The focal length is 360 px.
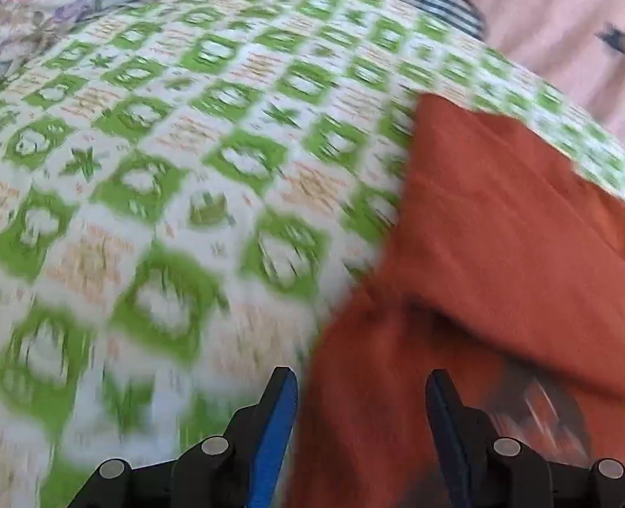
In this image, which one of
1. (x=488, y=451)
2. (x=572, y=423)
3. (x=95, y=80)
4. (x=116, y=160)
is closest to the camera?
(x=488, y=451)

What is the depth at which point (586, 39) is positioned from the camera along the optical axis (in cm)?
28.9

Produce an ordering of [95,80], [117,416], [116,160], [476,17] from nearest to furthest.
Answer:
[117,416] < [116,160] < [95,80] < [476,17]

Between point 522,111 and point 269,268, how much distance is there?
0.354 metres

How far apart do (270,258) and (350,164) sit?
90mm

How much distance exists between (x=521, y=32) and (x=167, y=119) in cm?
39.9

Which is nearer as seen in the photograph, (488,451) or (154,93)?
(488,451)

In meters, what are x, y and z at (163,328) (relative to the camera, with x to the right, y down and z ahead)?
(-0.058, 0.027, 0.130)

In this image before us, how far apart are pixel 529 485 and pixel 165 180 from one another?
0.616 ft

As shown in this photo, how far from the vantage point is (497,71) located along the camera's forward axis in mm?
339

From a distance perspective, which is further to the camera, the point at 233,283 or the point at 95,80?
the point at 95,80

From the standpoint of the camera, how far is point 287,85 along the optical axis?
24.7 centimetres

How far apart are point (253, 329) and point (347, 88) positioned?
0.202 meters

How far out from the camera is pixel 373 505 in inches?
3.99

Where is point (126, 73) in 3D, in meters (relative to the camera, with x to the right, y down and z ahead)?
(-0.141, -0.134, 0.220)

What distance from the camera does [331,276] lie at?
0.169 meters

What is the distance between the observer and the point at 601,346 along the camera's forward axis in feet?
0.525

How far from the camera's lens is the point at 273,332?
0.471ft

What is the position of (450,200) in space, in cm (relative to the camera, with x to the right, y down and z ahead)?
(7.7, -3.1, 19.3)

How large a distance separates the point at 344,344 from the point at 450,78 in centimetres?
31.5

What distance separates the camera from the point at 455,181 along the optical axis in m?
0.207

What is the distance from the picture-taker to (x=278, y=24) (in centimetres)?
28.7

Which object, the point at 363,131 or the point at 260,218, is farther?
the point at 363,131
